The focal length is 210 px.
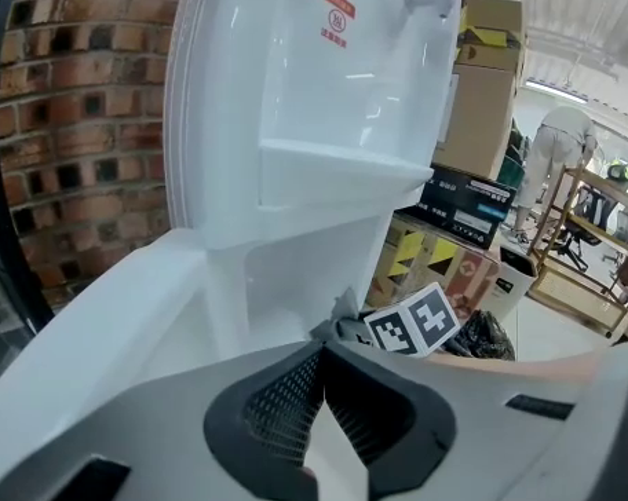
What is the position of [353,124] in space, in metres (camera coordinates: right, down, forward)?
(0.037, -0.121, 0.176)

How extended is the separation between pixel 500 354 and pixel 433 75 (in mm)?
726

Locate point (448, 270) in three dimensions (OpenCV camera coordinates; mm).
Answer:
(334, 56, 462)

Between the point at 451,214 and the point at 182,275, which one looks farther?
the point at 451,214

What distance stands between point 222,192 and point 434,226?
0.560 meters

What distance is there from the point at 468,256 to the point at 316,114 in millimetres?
468

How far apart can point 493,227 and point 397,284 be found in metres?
0.303

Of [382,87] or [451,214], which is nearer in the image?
[382,87]

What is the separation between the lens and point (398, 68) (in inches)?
6.85

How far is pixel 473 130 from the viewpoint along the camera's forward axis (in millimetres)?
303

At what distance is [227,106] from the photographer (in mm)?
80

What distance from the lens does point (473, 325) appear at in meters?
0.562

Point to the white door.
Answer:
(81,335)

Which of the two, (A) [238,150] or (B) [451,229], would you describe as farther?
(B) [451,229]

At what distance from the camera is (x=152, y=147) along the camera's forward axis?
0.304 metres

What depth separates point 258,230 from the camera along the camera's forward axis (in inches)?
4.98

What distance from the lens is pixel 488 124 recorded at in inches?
10.97

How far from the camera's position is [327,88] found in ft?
0.457
